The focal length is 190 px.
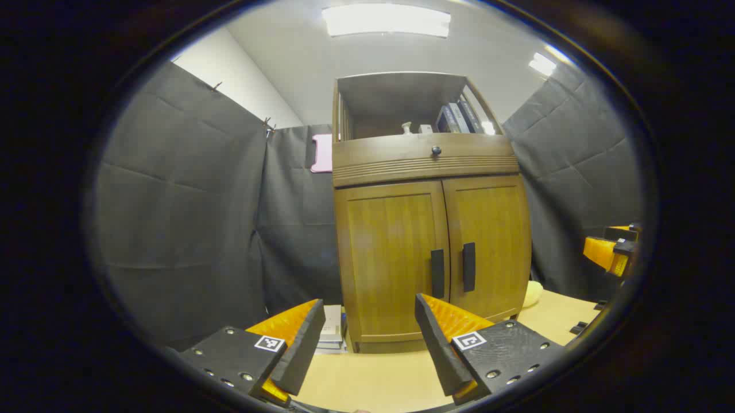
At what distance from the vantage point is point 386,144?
0.51 meters

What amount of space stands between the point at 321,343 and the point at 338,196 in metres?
0.59

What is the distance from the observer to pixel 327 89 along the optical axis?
2.14 m

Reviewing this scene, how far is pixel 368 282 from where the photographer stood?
0.46m

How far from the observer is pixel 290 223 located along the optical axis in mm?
1039

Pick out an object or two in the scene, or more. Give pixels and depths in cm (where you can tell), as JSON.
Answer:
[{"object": "small round knob", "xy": [436, 151], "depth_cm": 46.5}, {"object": "shoe cabinet", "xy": [427, 230], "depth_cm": 46.0}, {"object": "light wooden tabletop", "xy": [368, 378]}]

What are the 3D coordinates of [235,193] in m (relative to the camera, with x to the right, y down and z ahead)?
(-0.731, -0.103, 0.834)

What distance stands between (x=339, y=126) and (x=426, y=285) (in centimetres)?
69.0

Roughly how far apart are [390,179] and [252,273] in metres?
0.91

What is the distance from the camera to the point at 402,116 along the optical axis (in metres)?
0.93

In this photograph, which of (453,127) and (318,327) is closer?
(318,327)

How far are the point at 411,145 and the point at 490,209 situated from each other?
312 millimetres

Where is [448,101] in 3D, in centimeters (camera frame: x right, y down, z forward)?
(44.5, -66.4, 76.5)

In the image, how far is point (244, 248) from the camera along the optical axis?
81.5 centimetres

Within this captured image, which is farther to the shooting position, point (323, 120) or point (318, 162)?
point (323, 120)

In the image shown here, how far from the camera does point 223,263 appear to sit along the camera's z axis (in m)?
0.65

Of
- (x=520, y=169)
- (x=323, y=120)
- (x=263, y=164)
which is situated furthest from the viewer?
(x=323, y=120)

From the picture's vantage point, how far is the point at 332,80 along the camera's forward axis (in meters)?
1.95
